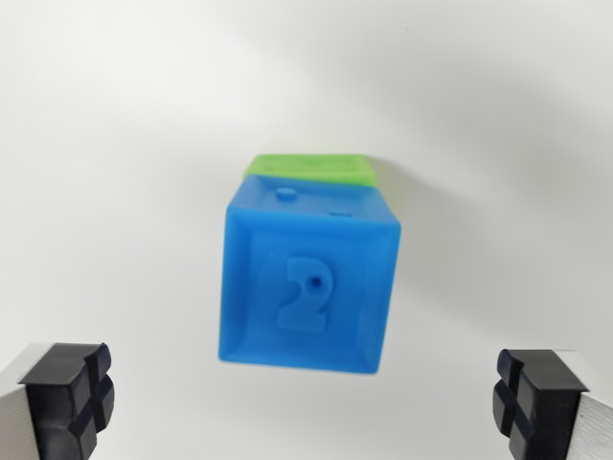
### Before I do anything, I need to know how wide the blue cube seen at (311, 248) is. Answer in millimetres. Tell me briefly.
The blue cube seen at (311, 248) is approximately 53 millimetres in width.

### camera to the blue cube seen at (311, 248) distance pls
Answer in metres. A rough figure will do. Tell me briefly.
The blue cube seen at (311, 248) lies at roughly 0.15 metres from the camera.

